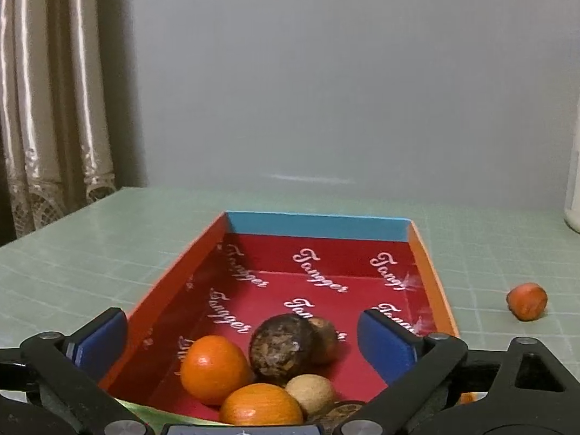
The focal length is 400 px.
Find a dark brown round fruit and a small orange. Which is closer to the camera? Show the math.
Dark brown round fruit: pixel (281, 344), depth ≈ 21.8 cm
Small orange: pixel (254, 405), depth ≈ 17.0 cm
Comparison: 17.0 < 21.8
Closer: small orange
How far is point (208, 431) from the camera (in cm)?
6.1
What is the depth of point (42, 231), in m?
0.51
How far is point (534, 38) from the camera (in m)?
0.43
